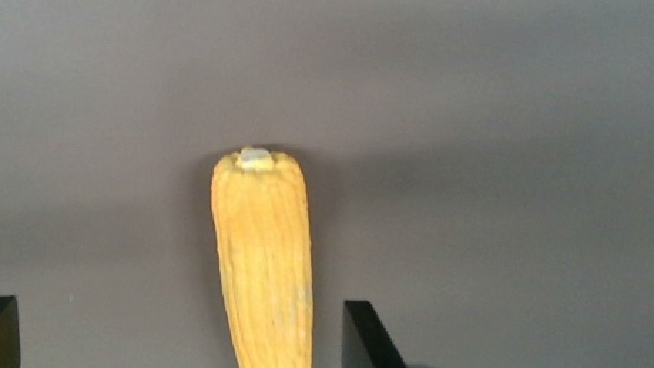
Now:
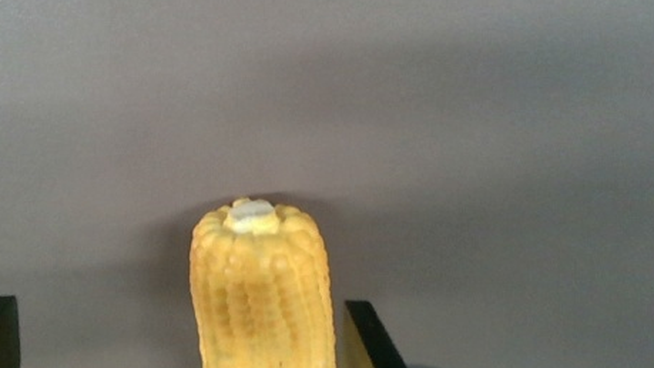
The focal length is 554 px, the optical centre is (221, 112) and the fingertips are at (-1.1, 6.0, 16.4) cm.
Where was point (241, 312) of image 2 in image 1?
[248, 222]
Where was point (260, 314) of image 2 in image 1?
[260, 222]
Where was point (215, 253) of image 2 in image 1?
[230, 183]
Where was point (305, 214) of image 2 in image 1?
[291, 158]
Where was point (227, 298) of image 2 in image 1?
[237, 213]
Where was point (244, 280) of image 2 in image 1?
[249, 200]
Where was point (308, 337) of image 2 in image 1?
[291, 239]
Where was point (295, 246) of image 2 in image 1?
[284, 178]
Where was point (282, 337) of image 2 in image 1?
[275, 238]
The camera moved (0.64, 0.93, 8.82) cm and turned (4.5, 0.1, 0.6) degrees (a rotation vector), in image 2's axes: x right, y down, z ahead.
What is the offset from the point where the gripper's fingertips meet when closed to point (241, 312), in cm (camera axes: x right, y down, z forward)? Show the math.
Match in image 1: (248, 222)
Lens distortion: small
Corrected for the turn = (248, 222) rotated by (-4.5, -0.1, -0.6) degrees = (249, 268)
Parallax in y = 268 - 312 = -44 px
Pixels from centre = 268 - 112 = 156 px
Depth = (focal length * move down - pixels from centre * move ahead) / parallax = (554 * 0.93 - 156 * 8.82) / (-44) = (515.22 - 1375.92) / (-44) = -860.7 / (-44) = 19.6 cm
Right of the camera = (x - centre x) * depth / focal length = (241 - 221) * 19.6 / 554 = 0.7 cm
Down from the camera = (y - centre y) * depth / focal length = (312 - 112) * 19.6 / 554 = 7.1 cm
From the fingertips = (right, down, depth) - fingertips = (0.7, 7.1, 19.6) - (-1.1, 6.0, 16.4) = (1.8, 1.1, 3.2) cm
Between the fingers? no
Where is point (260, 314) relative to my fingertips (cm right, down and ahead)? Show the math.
Match in image 1: (260, 222)
Lens distortion: small
Corrected for the turn = (260, 222) rotated by (-4.5, -0.1, -0.6) degrees = (261, 268)
Parallax in y = 268 - 314 = -46 px
Pixels from centre = 268 - 112 = 156 px
Depth = (focal length * move down - pixels from centre * move ahead) / parallax = (554 * 0.93 - 156 * 8.82) / (-46) = (515.22 - 1375.92) / (-46) = -860.7 / (-46) = 18.7 cm
Right of the camera = (x - centre x) * depth / focal length = (260 - 221) * 18.7 / 554 = 1.3 cm
Down from the camera = (y - centre y) * depth / focal length = (314 - 112) * 18.7 / 554 = 6.8 cm
From the fingertips = (right, down, depth) - fingertips = (1.3, 6.8, 18.7) - (-1.1, 6.0, 16.4) = (2.4, 0.8, 2.3) cm
Between the fingers? no
